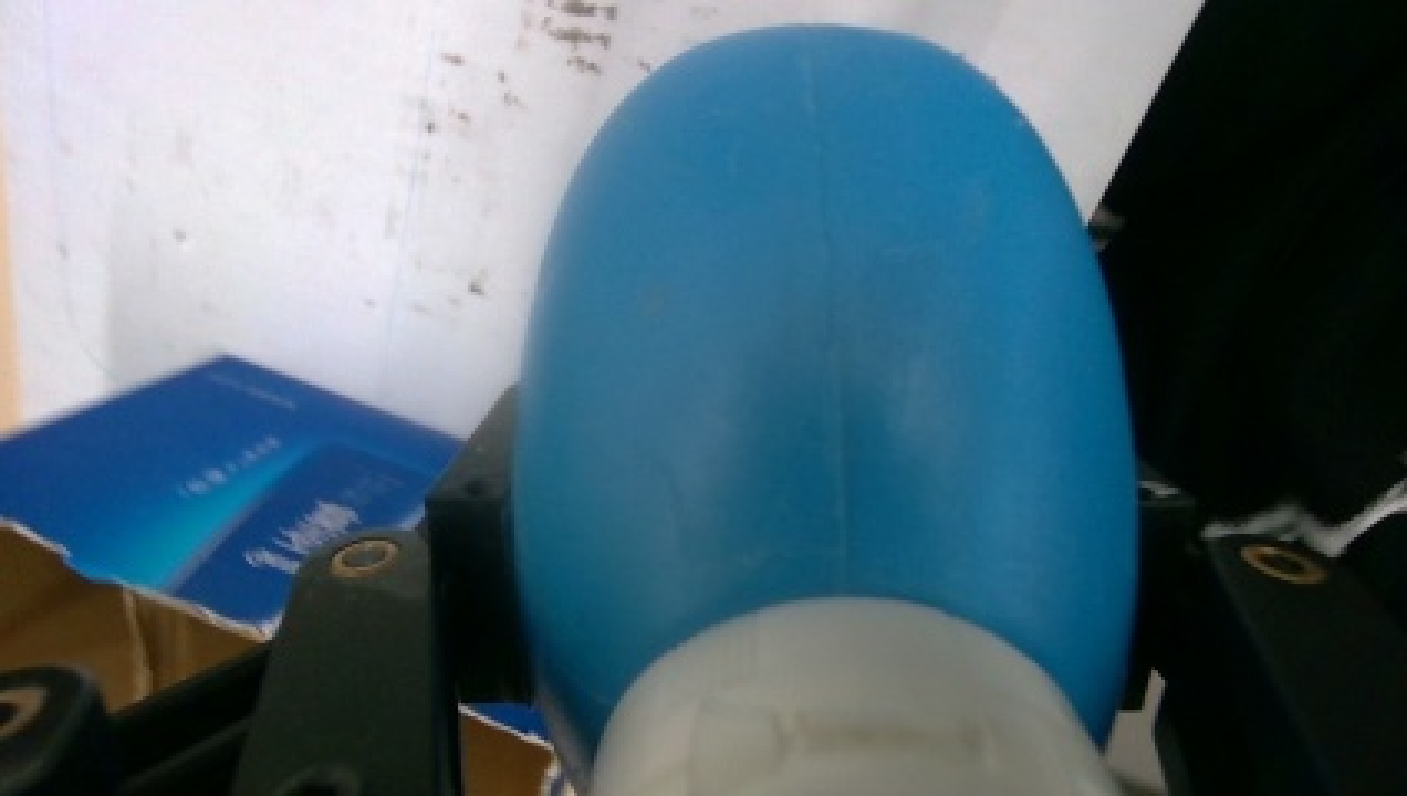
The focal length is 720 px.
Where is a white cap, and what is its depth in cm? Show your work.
Location: (847, 694)
Endpoints: (625, 696), (1063, 696)
Size in the image = 1063 - 625 = 438 px
Real size ≈ 3.5 cm
Depth = focal length · real size / size in the image = 720 · 3.5 / 438 = 5.8 cm
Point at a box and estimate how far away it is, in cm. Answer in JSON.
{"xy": [177, 489], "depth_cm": 28.0}
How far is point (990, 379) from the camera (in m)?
0.066
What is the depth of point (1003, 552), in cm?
6.3
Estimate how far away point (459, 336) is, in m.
0.366
